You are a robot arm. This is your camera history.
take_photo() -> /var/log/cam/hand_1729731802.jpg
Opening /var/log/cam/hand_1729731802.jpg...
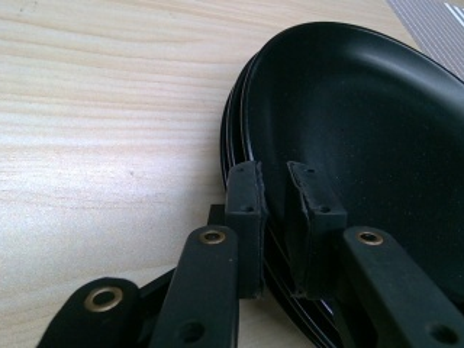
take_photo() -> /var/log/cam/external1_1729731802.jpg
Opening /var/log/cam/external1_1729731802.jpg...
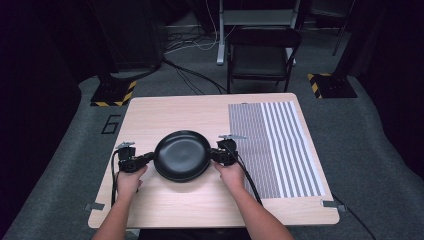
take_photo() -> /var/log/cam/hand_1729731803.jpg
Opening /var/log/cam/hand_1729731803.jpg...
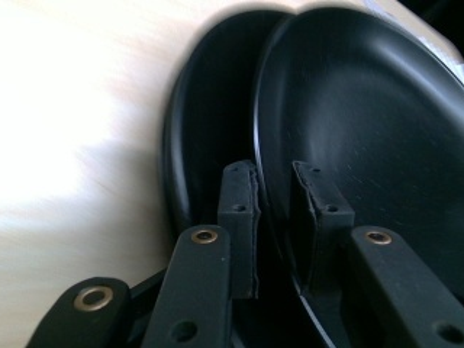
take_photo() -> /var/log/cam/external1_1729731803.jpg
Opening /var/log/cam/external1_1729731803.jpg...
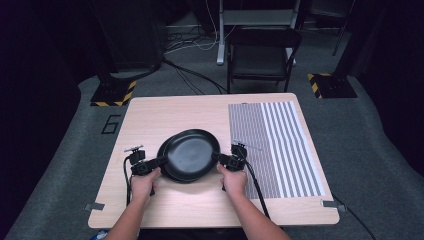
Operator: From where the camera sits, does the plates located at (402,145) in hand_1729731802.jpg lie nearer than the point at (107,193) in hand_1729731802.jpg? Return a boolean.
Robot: False
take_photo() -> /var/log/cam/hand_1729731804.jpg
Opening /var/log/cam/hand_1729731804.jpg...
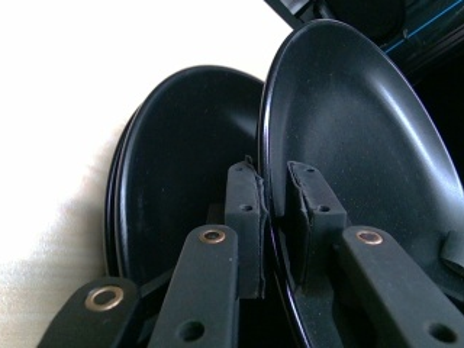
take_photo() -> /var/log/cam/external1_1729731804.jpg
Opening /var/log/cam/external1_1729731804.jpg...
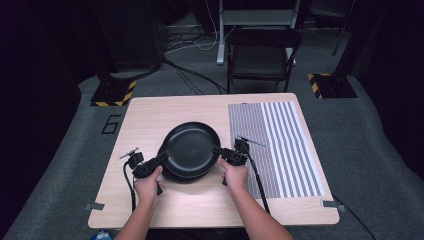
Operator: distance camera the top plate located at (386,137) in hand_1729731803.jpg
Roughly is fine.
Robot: ~19 centimetres
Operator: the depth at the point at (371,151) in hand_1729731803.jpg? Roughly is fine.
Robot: ~18 centimetres
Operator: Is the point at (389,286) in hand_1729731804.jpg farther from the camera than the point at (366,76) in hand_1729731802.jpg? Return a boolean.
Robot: False
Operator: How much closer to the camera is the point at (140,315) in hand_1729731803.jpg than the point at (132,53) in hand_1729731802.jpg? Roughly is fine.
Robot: 13 centimetres
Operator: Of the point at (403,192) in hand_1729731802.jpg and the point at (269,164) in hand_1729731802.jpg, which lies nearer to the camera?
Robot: The point at (269,164) in hand_1729731802.jpg
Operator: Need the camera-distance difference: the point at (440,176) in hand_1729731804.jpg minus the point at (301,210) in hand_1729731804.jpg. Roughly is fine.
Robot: ~14 centimetres
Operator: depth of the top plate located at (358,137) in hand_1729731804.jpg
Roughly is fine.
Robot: ~19 centimetres
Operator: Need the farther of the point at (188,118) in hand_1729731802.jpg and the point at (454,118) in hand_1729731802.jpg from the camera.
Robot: The point at (454,118) in hand_1729731802.jpg
